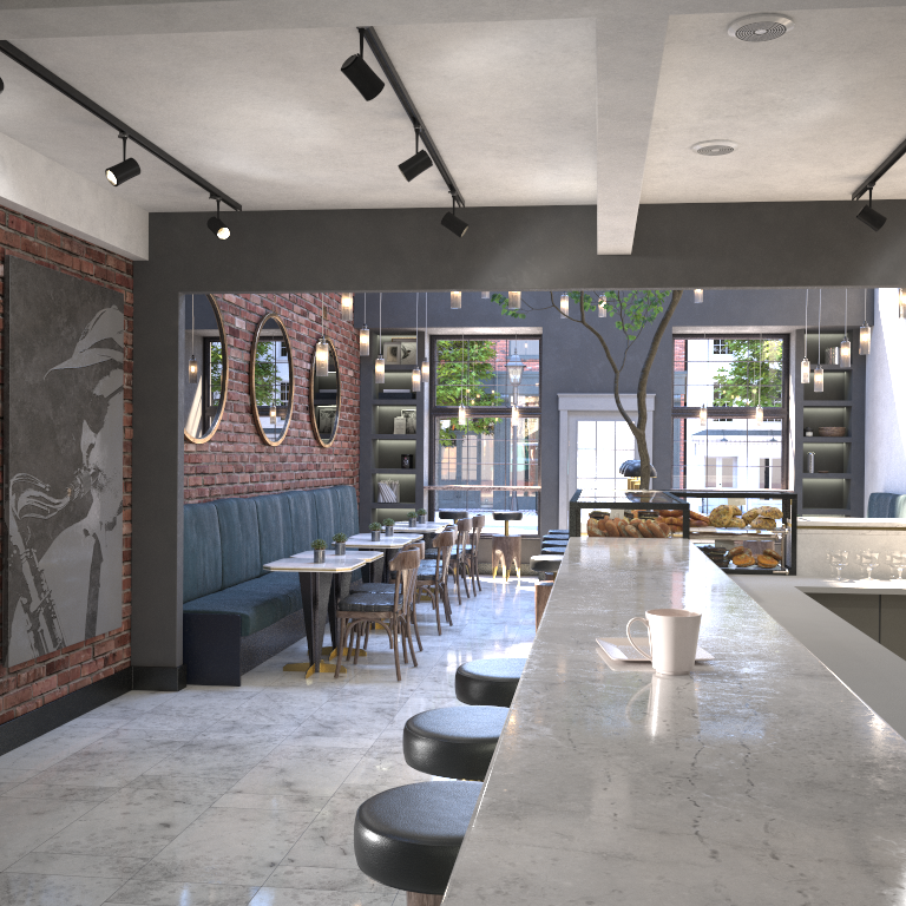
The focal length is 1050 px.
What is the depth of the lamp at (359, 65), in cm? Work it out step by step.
Edge pixels: (359, 28), (381, 92)
Real size ~ 22.9 cm
Size in pixels = sqrt((381 - 359)**2 + (92 - 28)**2) = 68 px
Depth = focal length * real size / size in pixels = 1050 * 22.9 / 68 = 353.6 cm
